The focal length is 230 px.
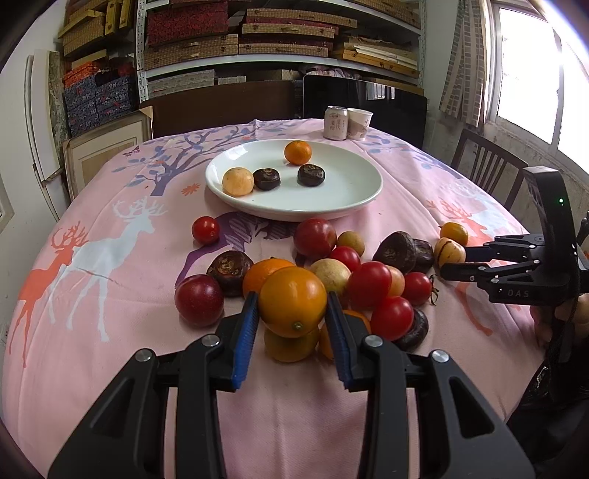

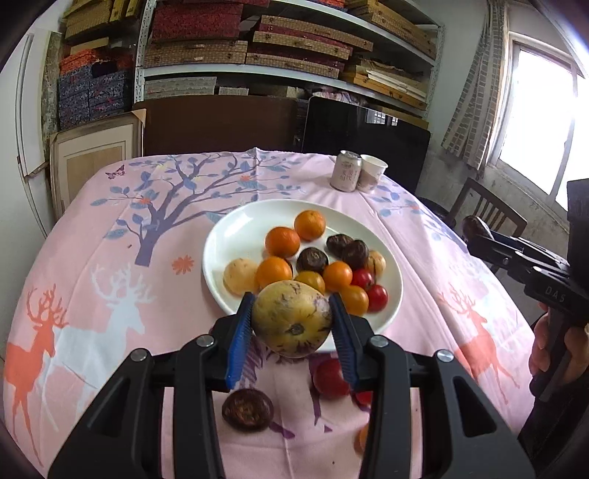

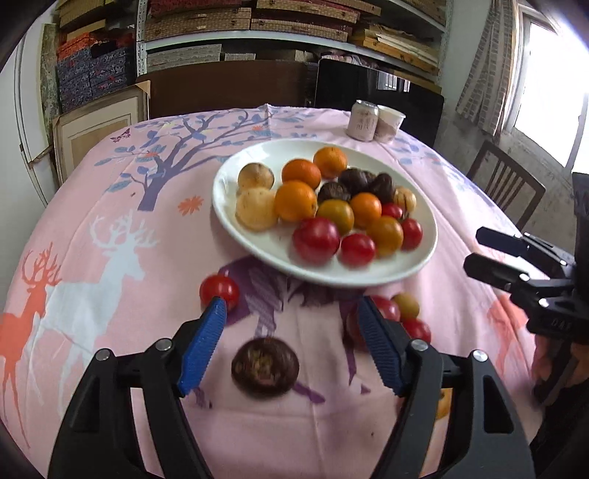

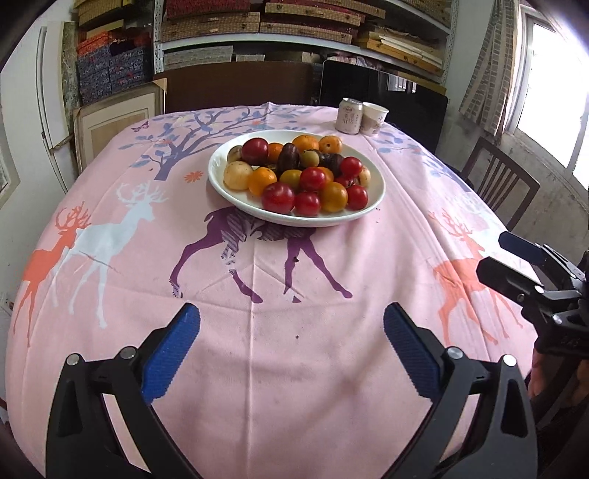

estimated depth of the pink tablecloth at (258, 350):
16.6 cm
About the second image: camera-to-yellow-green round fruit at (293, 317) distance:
9.5 cm
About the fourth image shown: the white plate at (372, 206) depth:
25.5 cm
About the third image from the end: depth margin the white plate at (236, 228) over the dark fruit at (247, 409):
16.8 cm
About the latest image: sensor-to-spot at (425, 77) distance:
109.6 cm
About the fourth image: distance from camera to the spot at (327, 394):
14.3 cm
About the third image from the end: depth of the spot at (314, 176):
56.8 cm
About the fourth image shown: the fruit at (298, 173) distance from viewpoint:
27.7 cm
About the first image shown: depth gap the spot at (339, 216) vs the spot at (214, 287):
9.6 cm
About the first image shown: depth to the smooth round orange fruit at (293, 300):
10.1 cm
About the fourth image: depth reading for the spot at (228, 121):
51.4 cm
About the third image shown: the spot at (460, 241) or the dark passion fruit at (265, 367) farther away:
the spot at (460, 241)
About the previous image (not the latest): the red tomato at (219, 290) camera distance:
15.2 cm
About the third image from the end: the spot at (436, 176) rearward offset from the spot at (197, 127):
42.0 cm
